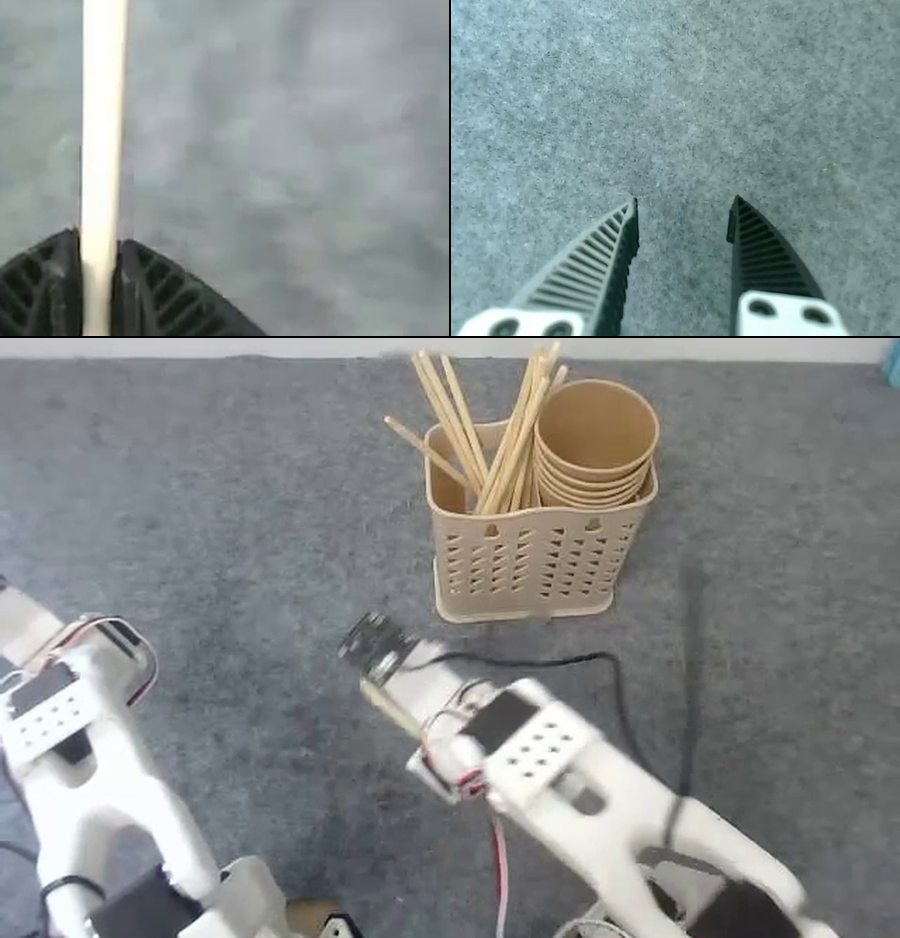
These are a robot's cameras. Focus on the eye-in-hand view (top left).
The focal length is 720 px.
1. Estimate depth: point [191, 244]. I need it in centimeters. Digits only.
16.2
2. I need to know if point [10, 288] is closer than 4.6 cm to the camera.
no
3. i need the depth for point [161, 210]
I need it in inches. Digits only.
6.3
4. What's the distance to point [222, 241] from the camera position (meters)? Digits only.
0.163
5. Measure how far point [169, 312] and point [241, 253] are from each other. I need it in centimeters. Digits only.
5.3
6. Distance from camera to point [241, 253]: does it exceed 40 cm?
no
